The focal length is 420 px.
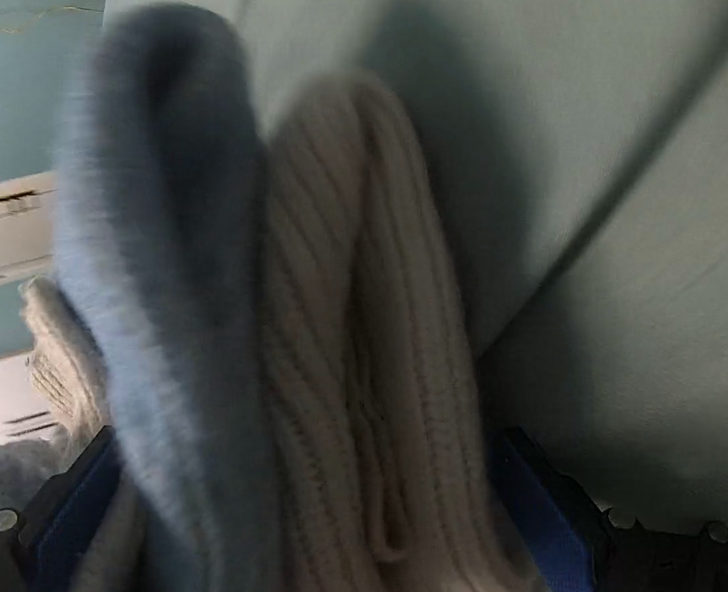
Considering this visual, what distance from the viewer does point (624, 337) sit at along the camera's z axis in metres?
0.08

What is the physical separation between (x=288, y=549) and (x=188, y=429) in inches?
1.30

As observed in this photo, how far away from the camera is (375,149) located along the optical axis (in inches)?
3.46

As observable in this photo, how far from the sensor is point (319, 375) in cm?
7.8

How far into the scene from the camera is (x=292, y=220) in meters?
0.08

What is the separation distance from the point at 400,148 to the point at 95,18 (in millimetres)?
1779

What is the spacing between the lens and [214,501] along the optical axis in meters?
0.06

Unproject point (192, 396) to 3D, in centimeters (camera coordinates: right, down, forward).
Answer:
(-2.8, 1.7, 6.3)

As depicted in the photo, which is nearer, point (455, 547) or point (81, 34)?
point (455, 547)

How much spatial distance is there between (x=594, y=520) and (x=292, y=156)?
10.0 centimetres

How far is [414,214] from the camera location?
0.09 m

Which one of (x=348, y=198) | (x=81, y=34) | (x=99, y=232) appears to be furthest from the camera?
(x=81, y=34)

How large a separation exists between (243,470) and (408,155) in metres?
0.07

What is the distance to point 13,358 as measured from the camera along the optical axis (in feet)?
4.48

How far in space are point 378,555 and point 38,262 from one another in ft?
9.49

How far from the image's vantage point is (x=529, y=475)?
3.31 inches

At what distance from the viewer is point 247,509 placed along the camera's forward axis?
6.5 centimetres

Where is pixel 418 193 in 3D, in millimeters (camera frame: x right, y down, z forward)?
(12, -23, 89)

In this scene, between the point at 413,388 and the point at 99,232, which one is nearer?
the point at 99,232

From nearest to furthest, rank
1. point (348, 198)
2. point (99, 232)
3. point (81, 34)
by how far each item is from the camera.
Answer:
point (99, 232) < point (348, 198) < point (81, 34)

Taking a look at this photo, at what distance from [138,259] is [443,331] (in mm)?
61

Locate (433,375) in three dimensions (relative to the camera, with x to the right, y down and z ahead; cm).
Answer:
(1.5, 1.7, 8.5)
